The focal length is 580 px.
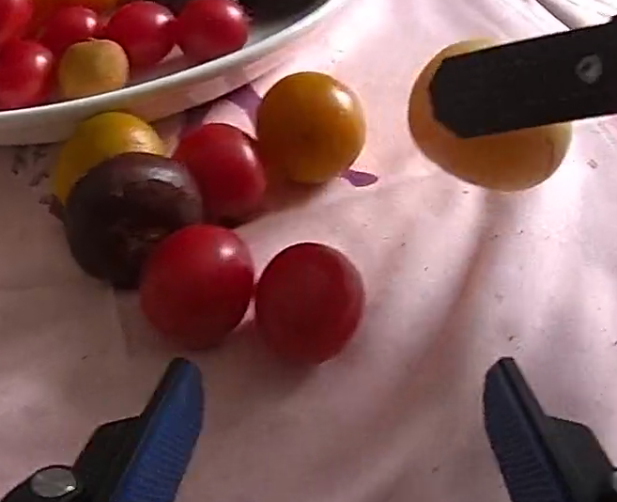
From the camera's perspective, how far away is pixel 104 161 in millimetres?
151

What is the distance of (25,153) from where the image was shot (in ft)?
0.68

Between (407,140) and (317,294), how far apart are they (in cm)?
9.9

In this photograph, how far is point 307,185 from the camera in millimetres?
198

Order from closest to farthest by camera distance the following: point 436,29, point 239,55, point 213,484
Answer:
point 213,484
point 239,55
point 436,29

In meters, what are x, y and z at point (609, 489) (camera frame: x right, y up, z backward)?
(0.044, -0.036, -0.072)

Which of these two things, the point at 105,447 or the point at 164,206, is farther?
the point at 164,206

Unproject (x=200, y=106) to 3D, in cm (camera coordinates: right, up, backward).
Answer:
(-4.3, 5.6, -21.9)

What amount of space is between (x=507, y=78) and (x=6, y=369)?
152 millimetres

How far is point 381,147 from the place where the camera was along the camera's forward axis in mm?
214

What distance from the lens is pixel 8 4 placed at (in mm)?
179

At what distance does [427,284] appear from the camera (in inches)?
6.71

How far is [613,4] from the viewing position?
31.5 centimetres

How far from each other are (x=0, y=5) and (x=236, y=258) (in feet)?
0.44

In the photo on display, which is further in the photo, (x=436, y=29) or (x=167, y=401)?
(x=436, y=29)

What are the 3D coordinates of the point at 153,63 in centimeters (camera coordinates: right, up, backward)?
(-6.6, 7.8, -22.7)

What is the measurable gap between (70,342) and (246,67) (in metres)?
0.11

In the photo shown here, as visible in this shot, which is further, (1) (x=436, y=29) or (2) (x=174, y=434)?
(1) (x=436, y=29)

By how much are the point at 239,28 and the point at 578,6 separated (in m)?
0.22

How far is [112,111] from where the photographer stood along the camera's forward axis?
0.18 metres

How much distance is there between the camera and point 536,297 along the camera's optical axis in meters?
0.17

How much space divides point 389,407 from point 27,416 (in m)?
0.10

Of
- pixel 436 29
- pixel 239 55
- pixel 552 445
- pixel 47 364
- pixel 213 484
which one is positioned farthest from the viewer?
pixel 436 29
